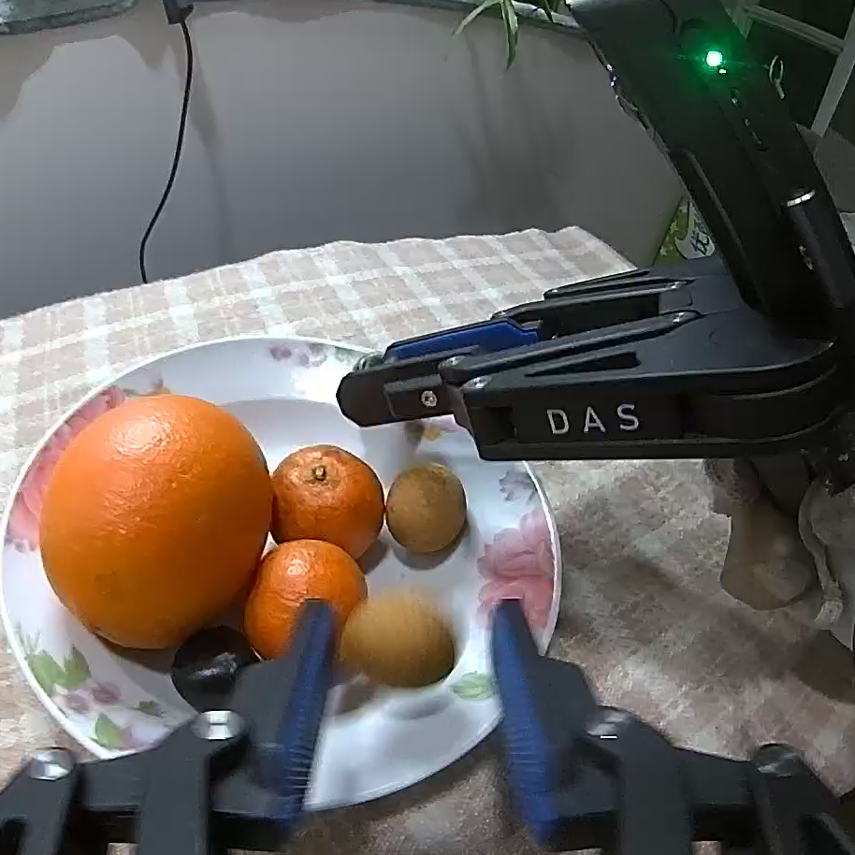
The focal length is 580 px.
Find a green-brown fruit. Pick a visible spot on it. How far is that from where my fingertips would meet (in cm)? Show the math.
Where the fingertips would meet: at (412, 617), depth: about 13.1 cm
Green-brown fruit: at (396, 638), depth: about 11.3 cm
Forward = object depth - fingertip depth = 11.3 - 13.1 = -1.8 cm
Right of the fingertips: about -0.3 cm
Down from the fingertips: about 0.0 cm
Distance = sqrt(forward^2 + right^2 + down^2) = sqrt((-1.8)^2 + (-0.3)^2 + 0.0^2) = 1.8 cm
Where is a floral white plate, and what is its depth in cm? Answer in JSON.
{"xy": [385, 739], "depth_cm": 13.5}
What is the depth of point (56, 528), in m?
0.125
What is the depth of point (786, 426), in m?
0.095
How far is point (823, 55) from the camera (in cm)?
123.4
